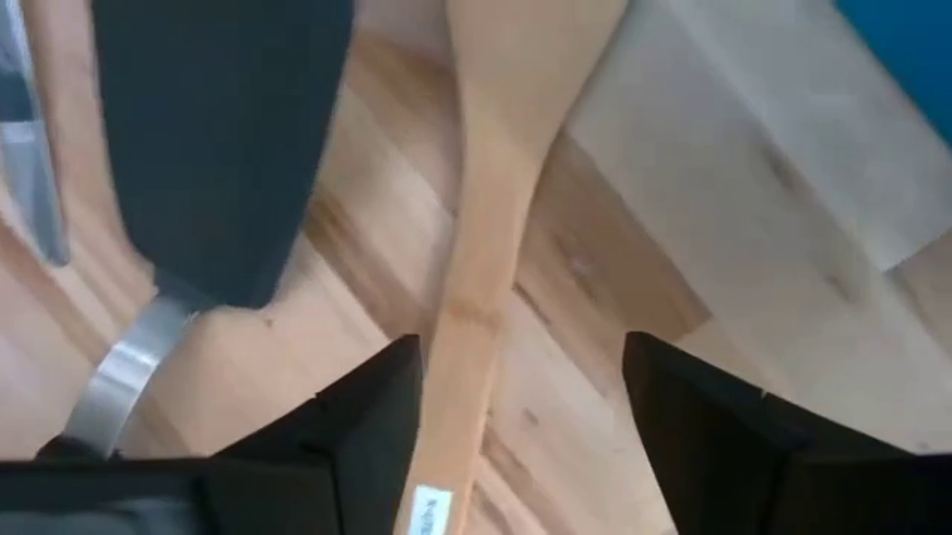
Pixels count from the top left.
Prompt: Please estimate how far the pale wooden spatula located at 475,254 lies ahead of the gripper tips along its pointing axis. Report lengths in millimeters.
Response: 50

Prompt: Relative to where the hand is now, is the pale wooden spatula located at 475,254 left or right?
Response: left

